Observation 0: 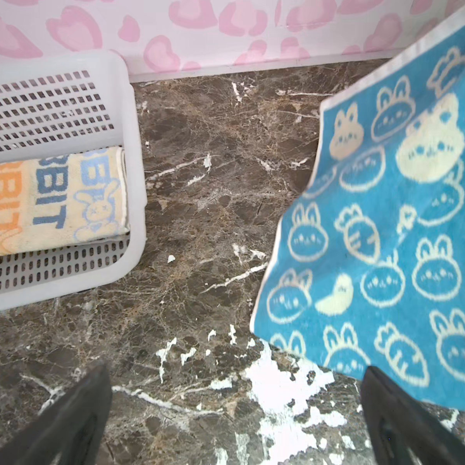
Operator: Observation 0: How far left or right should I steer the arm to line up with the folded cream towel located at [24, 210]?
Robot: left 26.1 cm
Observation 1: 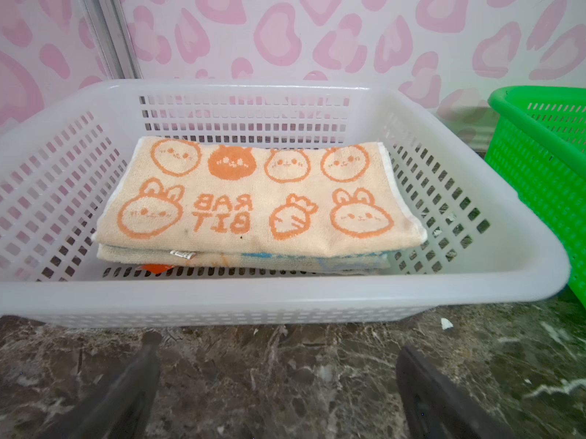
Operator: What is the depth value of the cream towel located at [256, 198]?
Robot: roughly 22.9 cm
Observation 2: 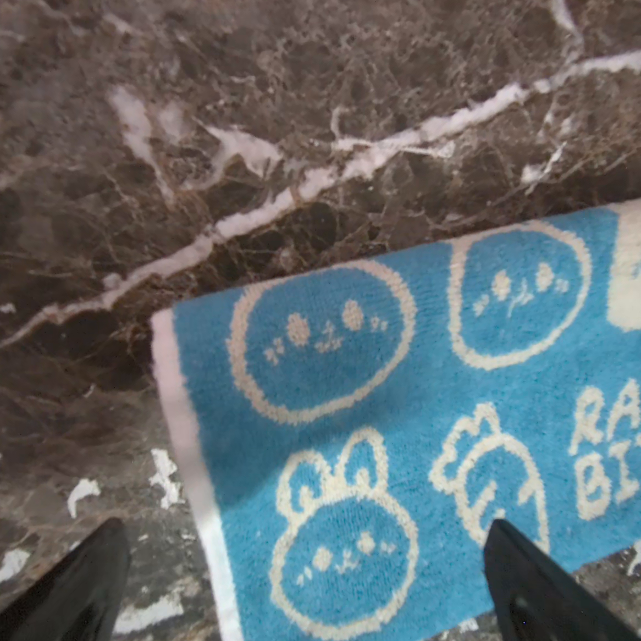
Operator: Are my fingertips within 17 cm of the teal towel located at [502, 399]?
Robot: yes
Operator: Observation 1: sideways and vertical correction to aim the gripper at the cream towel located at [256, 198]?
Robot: left 1.5 cm, then up 0.2 cm
